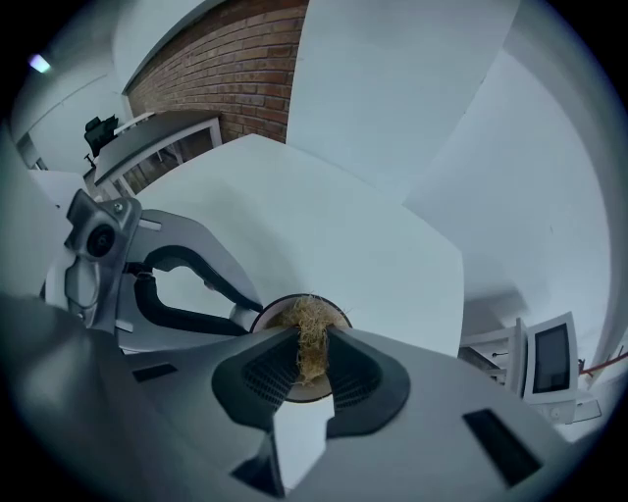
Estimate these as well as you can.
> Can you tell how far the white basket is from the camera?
There isn't a white basket in this view.
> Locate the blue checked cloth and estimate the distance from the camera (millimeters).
I don't see the blue checked cloth anywhere in the frame.
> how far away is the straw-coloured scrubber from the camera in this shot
97 mm.
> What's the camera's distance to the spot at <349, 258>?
242 mm.
